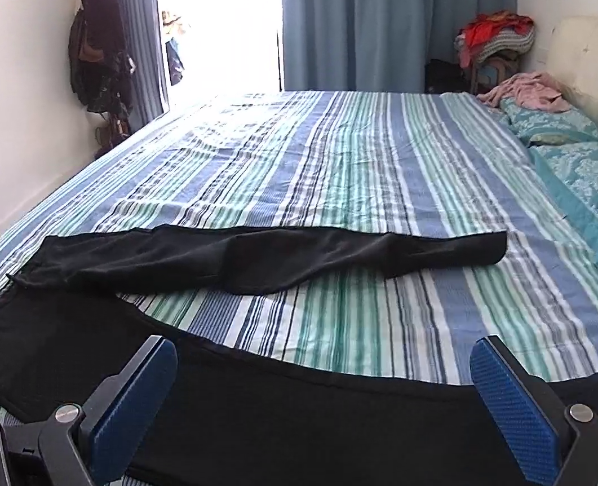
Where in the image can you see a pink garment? [531, 87]
